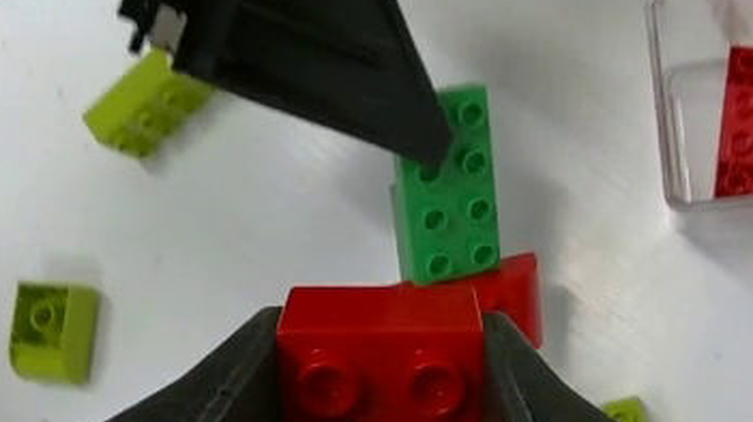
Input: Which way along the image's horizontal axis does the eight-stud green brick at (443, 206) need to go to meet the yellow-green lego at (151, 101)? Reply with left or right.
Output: left
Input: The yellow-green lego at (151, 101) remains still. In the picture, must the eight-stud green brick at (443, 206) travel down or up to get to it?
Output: up
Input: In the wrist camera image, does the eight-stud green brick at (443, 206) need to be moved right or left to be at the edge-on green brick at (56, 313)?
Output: left
